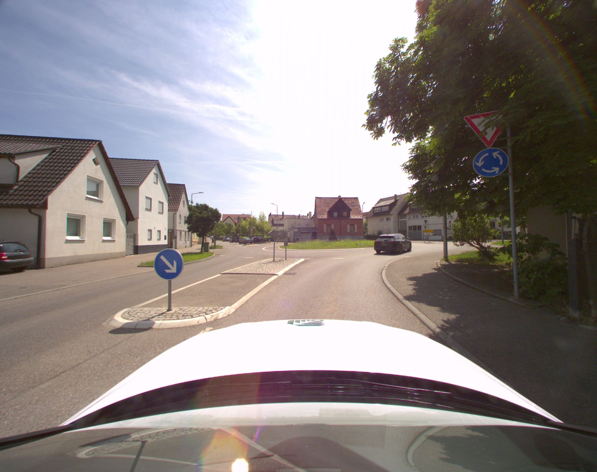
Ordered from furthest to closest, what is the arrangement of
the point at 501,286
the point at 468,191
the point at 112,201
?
the point at 112,201 > the point at 468,191 > the point at 501,286

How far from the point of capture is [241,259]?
14.9m

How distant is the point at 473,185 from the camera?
7.50 m

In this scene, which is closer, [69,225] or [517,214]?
[517,214]

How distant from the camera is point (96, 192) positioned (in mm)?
14739

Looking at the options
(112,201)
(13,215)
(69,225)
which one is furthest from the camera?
(112,201)

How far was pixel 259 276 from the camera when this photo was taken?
824 centimetres

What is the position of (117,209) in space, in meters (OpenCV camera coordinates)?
(-13.44, -1.79, 16.24)

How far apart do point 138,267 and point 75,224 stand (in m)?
6.04

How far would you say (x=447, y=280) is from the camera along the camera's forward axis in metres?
6.40

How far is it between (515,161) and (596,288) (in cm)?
277

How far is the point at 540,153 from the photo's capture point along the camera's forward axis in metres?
4.54

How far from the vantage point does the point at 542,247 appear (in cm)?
436

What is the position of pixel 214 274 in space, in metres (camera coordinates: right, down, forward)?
(-3.63, 1.60, 9.16)

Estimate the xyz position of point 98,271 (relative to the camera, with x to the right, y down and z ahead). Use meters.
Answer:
(-9.04, 1.60, 9.88)

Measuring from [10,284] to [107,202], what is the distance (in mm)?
9612

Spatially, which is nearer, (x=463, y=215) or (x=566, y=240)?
(x=566, y=240)

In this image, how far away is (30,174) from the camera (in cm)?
1168

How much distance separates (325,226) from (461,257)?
119 ft

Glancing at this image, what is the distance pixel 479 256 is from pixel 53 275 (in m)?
17.8

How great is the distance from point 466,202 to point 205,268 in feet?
35.2

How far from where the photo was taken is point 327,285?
6.61 metres

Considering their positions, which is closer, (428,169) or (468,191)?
(428,169)
